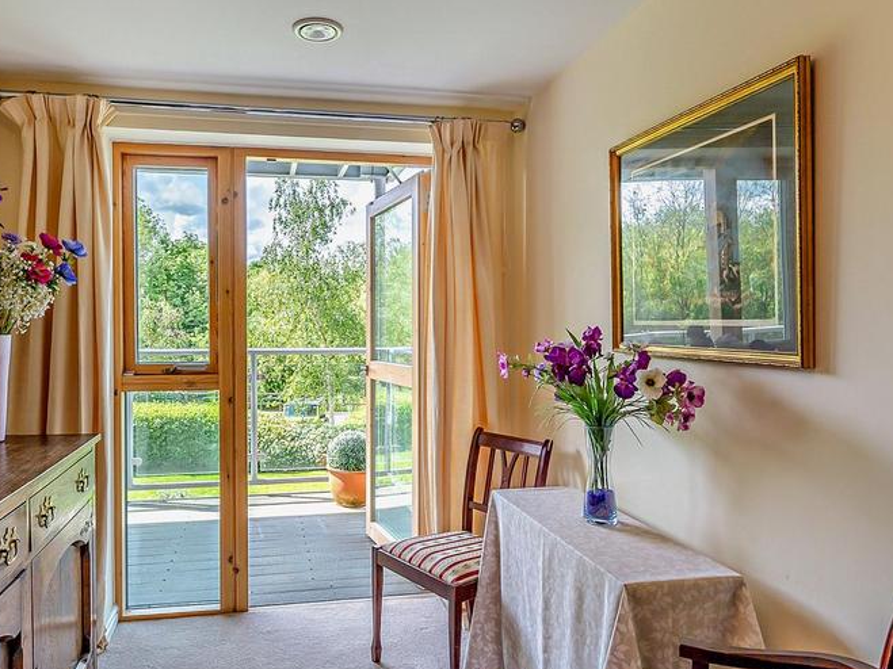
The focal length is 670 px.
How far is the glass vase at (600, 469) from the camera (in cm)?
203.3
